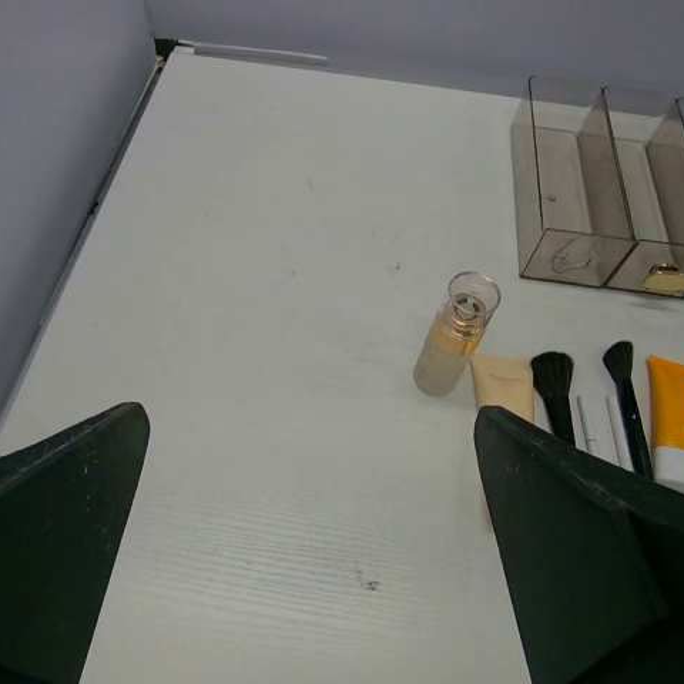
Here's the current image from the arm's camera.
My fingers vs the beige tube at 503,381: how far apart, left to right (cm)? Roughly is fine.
The lateral move that lines the hand up with the beige tube at 503,381 is 14cm to the right.
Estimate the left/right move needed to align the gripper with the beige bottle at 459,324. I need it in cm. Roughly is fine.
The lateral shift required before the jaws line up with the beige bottle at 459,324 is 9cm to the right.
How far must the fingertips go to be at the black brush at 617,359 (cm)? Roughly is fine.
The distance from the fingertips to the black brush at 617,359 is 40cm.
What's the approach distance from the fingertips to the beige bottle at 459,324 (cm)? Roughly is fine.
The fingertips would draw level with the beige bottle at 459,324 after a forward move of 17cm.
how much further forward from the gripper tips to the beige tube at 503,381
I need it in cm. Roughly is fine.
The axial distance from the jaws to the beige tube at 503,381 is 18cm.
